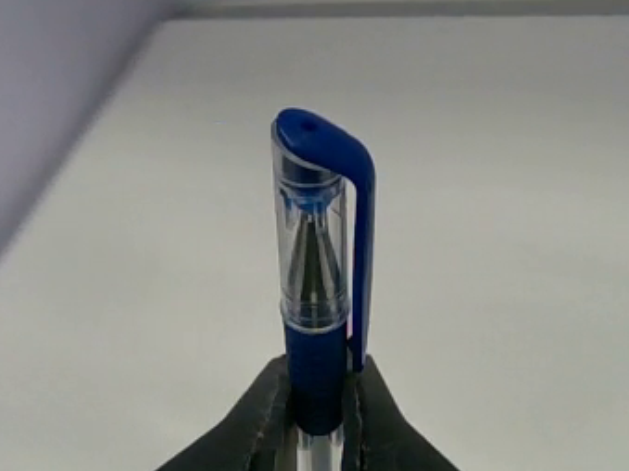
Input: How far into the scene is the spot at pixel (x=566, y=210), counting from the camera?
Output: About 50.1cm.
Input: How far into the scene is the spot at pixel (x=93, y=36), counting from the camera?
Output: About 80.2cm.
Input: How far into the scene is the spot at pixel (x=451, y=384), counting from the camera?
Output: About 46.5cm.
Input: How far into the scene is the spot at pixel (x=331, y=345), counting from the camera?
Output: About 12.4cm.
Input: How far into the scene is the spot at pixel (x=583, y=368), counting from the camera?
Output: About 43.3cm.
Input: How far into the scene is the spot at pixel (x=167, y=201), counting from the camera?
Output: About 69.7cm.
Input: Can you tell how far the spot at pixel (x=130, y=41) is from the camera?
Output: About 83.9cm.
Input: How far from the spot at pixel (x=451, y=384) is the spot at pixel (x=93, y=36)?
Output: About 55.9cm.
